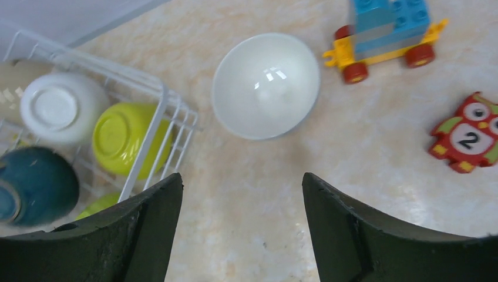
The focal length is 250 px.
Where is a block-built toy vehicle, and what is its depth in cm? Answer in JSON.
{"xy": [384, 32], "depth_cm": 22.4}
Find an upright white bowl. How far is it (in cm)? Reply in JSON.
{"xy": [265, 86], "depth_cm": 32.2}
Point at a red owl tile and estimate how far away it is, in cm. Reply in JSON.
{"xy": [466, 132], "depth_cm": 23.7}
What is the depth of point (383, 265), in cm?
6.3
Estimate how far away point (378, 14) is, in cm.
19.9
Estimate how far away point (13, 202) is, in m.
0.324
